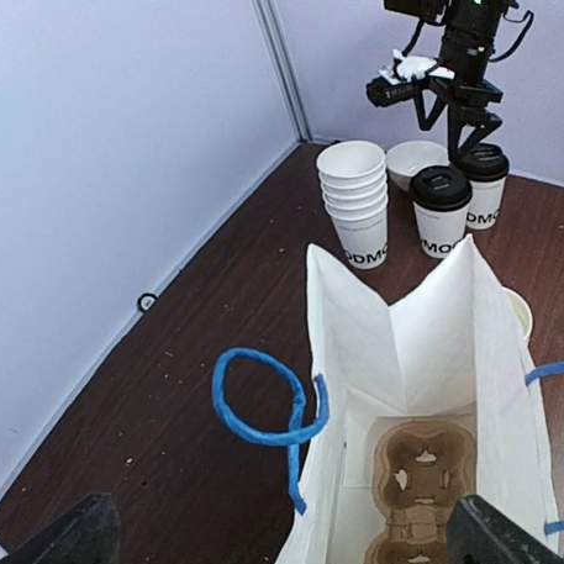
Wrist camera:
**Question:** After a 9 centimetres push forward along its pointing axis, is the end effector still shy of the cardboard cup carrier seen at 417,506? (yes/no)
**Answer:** Yes

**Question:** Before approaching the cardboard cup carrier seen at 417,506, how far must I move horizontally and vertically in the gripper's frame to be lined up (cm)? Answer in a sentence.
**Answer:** You'd move 14.0 centimetres to the right and 26.1 centimetres down.

